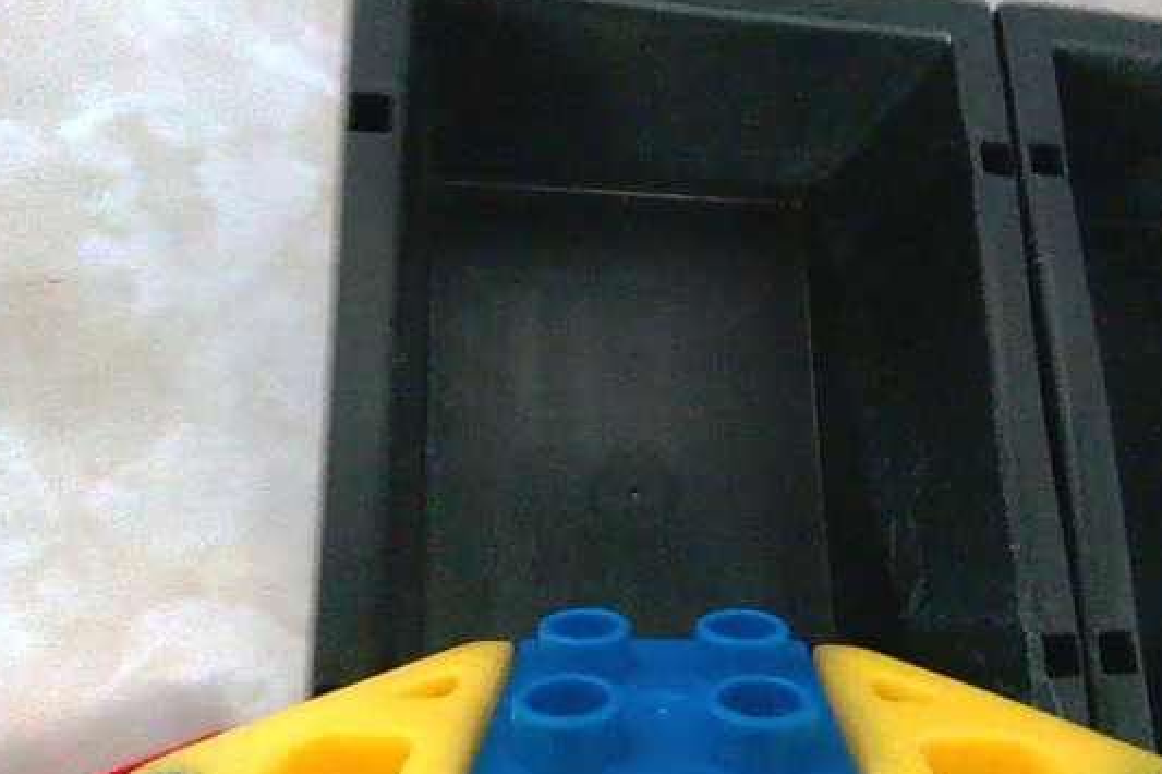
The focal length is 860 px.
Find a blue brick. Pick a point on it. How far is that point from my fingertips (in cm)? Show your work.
Where the fingertips would meet: at (664, 690), depth ≈ 9.4 cm
Blue brick: at (644, 764), depth ≈ 6.9 cm
Forward = object depth − fingertip depth = 6.9 − 9.4 = -2.5 cm
Right of the fingertips ≈ -0.2 cm
Down from the fingertips ≈ -0.3 cm
Straight-line distance = √(forward² + right² + down²) = √((-2.5)² + (-0.2)² + (-0.3)²) = 2.5 cm
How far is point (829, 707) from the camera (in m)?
0.078
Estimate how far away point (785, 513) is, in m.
0.215
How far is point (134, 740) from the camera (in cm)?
17.8
